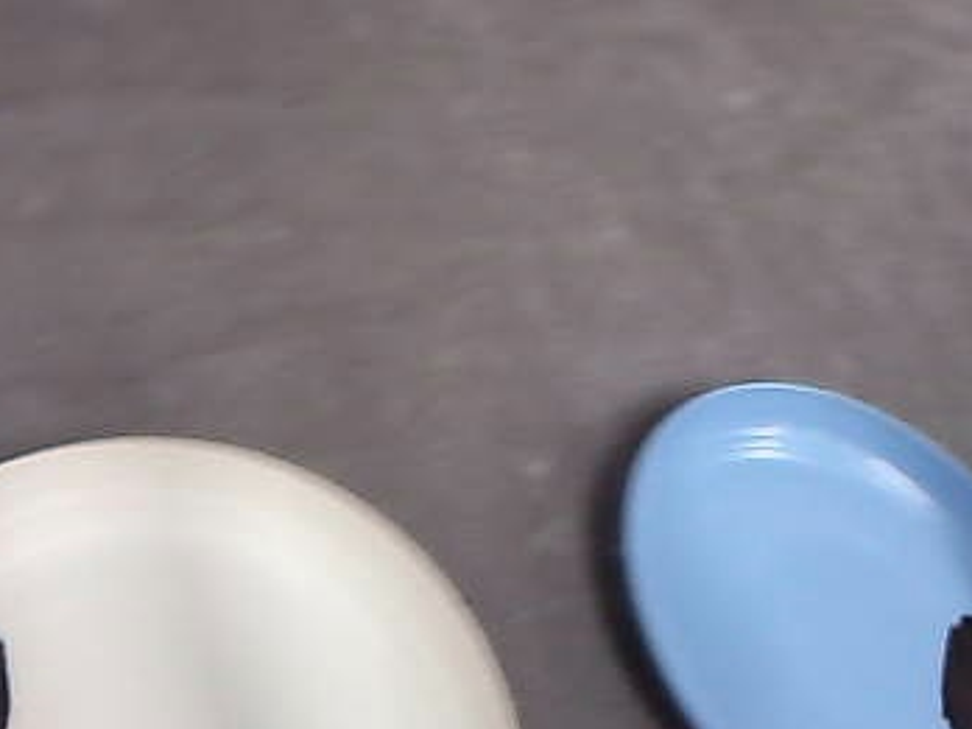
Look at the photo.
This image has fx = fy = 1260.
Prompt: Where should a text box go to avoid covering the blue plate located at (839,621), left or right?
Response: left

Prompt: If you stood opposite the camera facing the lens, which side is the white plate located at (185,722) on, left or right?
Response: right

